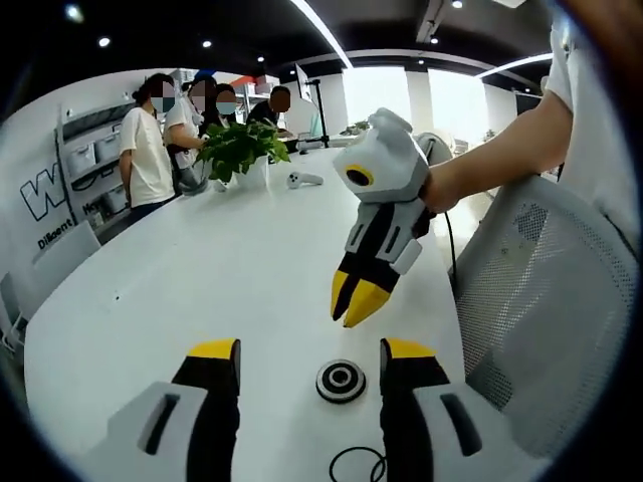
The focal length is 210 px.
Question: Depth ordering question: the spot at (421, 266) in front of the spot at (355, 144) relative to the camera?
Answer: no

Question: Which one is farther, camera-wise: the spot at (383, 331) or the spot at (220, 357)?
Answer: The spot at (383, 331).

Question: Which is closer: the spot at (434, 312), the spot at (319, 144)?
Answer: The nearer one is the spot at (434, 312).

